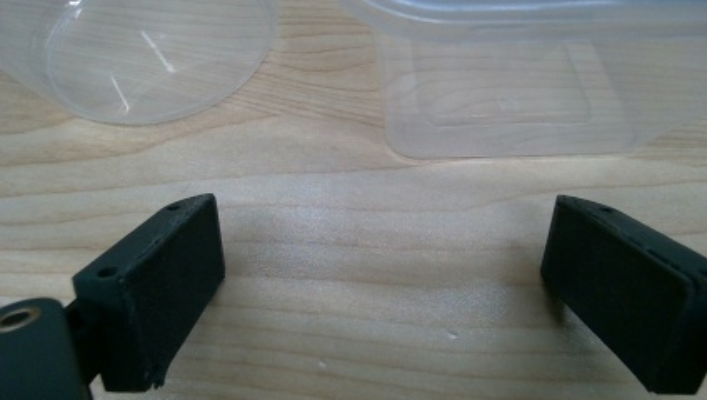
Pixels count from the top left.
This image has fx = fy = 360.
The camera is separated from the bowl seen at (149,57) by 13.4 centimetres.
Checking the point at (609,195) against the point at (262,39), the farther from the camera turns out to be the point at (262,39).
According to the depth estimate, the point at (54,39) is 13.8 centimetres from the camera.
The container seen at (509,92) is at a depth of 12.8 centimetres.
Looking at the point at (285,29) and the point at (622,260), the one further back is the point at (285,29).
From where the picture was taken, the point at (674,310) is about 5.8 centimetres away.
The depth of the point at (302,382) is 8.8 centimetres.
